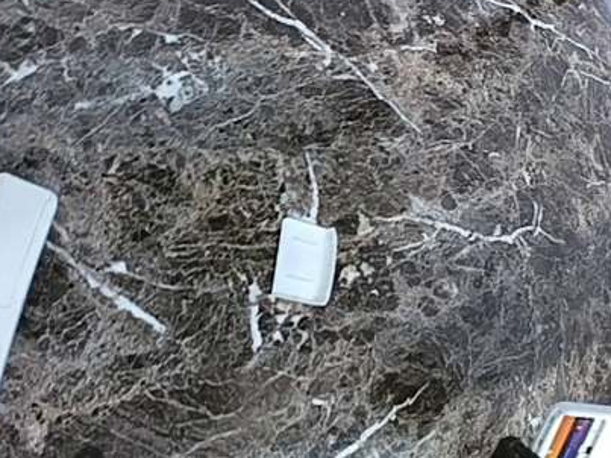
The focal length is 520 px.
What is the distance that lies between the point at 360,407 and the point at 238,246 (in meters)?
0.128

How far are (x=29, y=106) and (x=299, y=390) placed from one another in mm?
224

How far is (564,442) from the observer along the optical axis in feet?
0.855

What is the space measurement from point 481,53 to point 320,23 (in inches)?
7.12

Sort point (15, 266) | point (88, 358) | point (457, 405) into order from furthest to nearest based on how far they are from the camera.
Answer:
point (457, 405)
point (88, 358)
point (15, 266)

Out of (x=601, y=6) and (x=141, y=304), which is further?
(x=601, y=6)

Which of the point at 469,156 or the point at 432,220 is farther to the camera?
the point at 469,156

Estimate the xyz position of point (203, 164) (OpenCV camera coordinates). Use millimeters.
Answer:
(-59, -37, 298)

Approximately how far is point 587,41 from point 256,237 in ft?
1.817

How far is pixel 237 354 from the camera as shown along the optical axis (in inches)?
11.23

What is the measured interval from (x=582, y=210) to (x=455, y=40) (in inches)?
8.68

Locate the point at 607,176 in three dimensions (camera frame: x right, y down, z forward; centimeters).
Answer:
(35.0, -5.6, 53.3)

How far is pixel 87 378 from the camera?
24.3 cm

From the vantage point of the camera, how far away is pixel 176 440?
0.259 m

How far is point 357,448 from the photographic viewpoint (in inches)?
12.20

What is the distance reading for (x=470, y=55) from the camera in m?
0.445

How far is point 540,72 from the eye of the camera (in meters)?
0.505

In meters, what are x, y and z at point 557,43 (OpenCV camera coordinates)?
(0.301, -0.216, 0.541)

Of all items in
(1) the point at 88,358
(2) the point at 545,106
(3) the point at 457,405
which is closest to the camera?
(1) the point at 88,358

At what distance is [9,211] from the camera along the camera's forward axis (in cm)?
22.0

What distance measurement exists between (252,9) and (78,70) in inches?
5.15

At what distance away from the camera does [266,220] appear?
1.019 ft

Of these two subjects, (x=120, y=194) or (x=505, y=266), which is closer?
(x=120, y=194)
